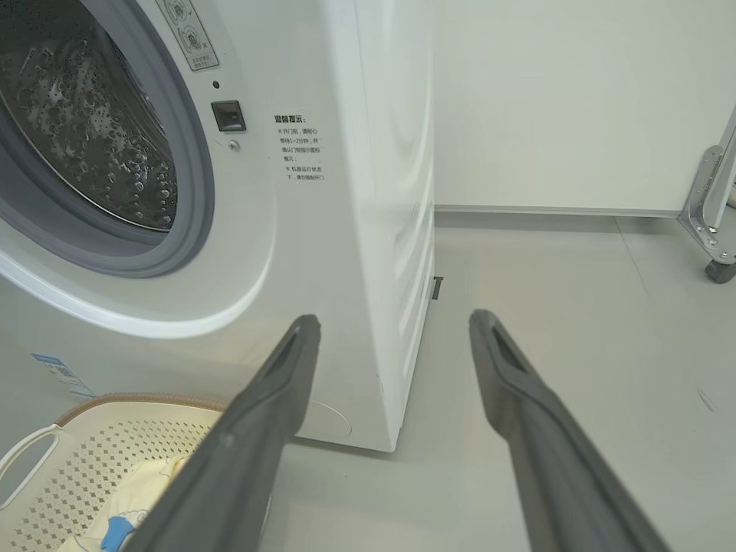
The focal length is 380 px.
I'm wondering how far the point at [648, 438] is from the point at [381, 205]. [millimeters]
506 mm

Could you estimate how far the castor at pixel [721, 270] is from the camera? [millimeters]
It's roughly 708 mm from the lens.

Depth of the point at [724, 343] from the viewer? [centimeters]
It's 60.6 cm away.

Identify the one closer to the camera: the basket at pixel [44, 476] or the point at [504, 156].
The basket at pixel [44, 476] is closer.

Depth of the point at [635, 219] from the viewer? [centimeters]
Roughly 93.5 cm.

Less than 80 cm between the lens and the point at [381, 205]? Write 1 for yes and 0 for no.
1

